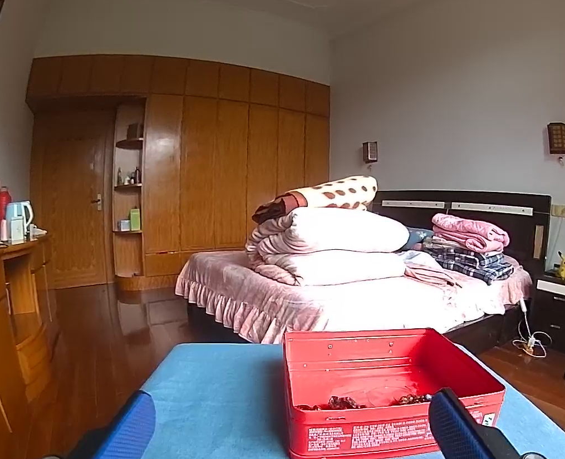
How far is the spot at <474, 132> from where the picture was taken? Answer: 258 cm
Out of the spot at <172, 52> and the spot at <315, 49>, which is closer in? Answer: The spot at <172, 52>
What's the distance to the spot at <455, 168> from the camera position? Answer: 277 cm
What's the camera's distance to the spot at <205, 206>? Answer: 360 cm
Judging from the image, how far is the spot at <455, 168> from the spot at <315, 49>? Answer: 258 cm
